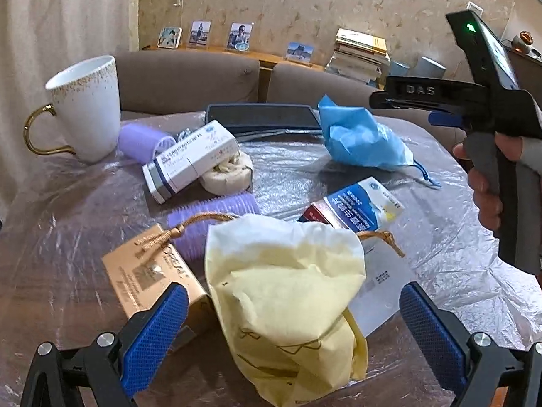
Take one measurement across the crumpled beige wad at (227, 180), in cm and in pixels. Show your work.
True span ≈ 4.8 cm
Edges: (210, 192), (252, 164)
Span in the image = √((252 − 210)² + (192 − 164)²) = 50 px
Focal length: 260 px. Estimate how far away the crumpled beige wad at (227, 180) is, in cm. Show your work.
Distance = focal length × true span ÷ span in the image = 260 × 4.8 ÷ 50 = 25.0 cm
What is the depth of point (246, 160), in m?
0.241
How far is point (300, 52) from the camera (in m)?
1.079
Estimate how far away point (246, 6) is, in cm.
97.6
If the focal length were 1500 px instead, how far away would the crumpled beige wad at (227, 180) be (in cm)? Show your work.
Distance = focal length × true span ÷ span in the image = 1500 × 4.8 ÷ 50 = 144.0 cm
